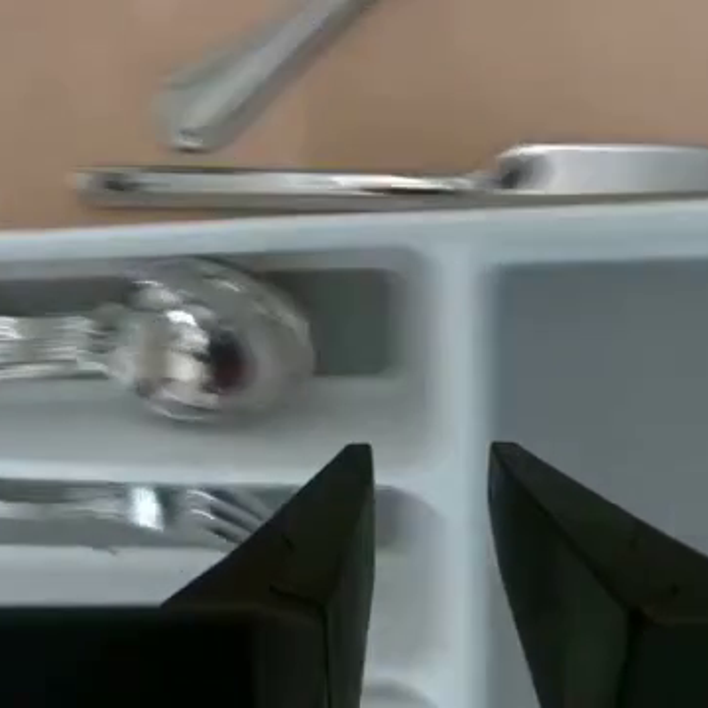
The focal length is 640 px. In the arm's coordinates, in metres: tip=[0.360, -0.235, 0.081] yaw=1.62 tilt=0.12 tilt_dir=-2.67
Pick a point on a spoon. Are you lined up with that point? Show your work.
Spoon: at (195, 351)
Where the gripper would land: (413, 358)
Gap right in the image: about -0.055 m
Gap up in the image: about 0.008 m
Image right, in the arm's axes = (cos(yaw), sin(yaw)) = (cos(1.62), sin(1.62)) = (-0.049, 0.999)
Image up, in the arm's axes = (-sin(yaw), cos(yaw)) = (-0.999, -0.049)
Move = gap right * image right + gap up * image up = -0.055 * (-0.049, 0.999) + 0.008 * (-0.999, -0.049) = (-0.005, -0.055) m
Target = tip + move = (0.360, -0.235) + (-0.005, -0.055) = (0.355, -0.290) m
Length of the move = sqrt((-0.005)^2 + (-0.055)^2) = 0.055 m
Lined up (within 0.02 m)? 0.055 >= 0.02, so no
